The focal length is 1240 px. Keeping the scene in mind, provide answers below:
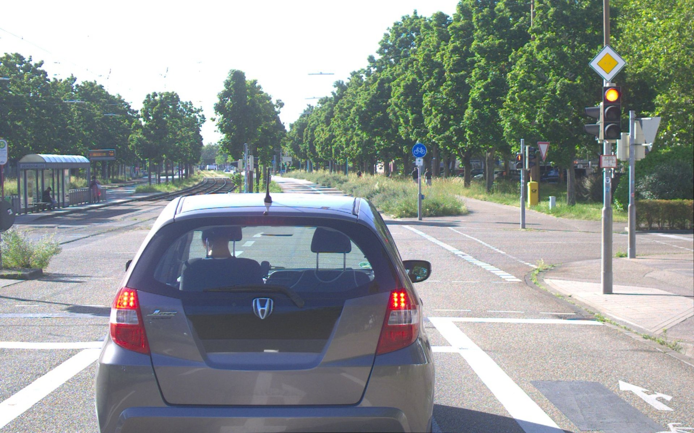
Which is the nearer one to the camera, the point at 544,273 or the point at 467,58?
the point at 544,273

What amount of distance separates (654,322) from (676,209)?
29.3 m

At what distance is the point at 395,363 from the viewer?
5885 millimetres

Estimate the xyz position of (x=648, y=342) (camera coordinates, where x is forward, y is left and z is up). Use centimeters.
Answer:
(1342, -330, -141)

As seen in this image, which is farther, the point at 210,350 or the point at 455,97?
the point at 455,97

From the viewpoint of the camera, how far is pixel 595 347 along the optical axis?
12.8 m

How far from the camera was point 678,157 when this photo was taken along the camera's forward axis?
52.3 meters

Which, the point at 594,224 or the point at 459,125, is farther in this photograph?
the point at 459,125

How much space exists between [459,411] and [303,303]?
2110 mm

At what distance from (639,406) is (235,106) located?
48.5 meters

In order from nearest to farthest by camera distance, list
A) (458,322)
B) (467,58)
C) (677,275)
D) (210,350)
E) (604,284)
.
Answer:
1. (210,350)
2. (458,322)
3. (604,284)
4. (677,275)
5. (467,58)

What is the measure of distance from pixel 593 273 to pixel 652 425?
15405 mm

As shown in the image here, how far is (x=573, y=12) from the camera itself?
175 ft

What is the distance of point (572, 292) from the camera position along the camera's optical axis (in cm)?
1989

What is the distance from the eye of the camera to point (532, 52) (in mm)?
56950

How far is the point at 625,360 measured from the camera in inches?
468

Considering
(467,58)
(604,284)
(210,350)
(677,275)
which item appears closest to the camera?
(210,350)

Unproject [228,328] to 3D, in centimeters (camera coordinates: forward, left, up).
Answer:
(574, 54, -54)

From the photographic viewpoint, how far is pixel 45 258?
75.3ft

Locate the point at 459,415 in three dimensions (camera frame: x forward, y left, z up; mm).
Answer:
(8783, -817, -1437)

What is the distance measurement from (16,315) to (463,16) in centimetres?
6594

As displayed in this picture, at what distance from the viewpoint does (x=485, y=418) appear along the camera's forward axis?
866 cm

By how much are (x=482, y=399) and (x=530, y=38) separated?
190 ft
